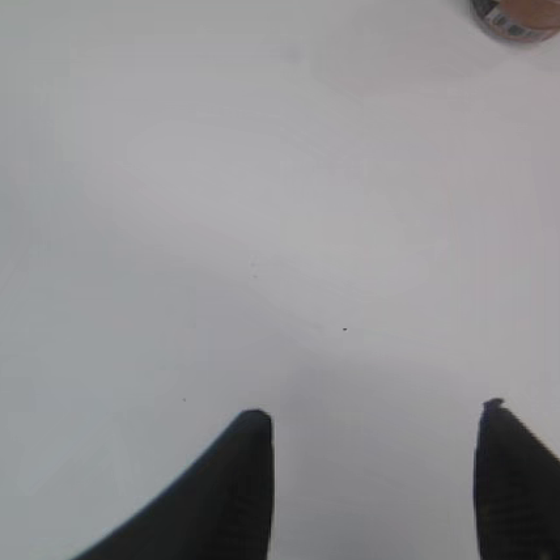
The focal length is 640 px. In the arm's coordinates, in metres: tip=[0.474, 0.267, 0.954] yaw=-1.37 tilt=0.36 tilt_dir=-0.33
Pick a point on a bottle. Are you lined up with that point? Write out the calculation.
Bottle: at (530, 18)
Where the gripper would land: (297, 333)
Error right in the picture: about 0.095 m
Error up in the picture: about 0.136 m
Picture right, in the arm's axes = (cos(yaw), sin(yaw)) = (cos(-1.37), sin(-1.37)) = (0.199, -0.980)
Picture up, in the arm's axes = (-sin(yaw), cos(yaw)) = (0.980, 0.199)
Move = error right * picture right + error up * picture up = 0.095 * (0.199, -0.980) + 0.136 * (0.980, 0.199) = (0.152, -0.066) m
Target = tip + move = (0.474, 0.267) + (0.152, -0.066) = (0.626, 0.201) m
Length of the move = sqrt(0.152^2 + (-0.066)^2) = 0.166 m
Lined up (within 0.02 m)? 0.166 >= 0.02, so no
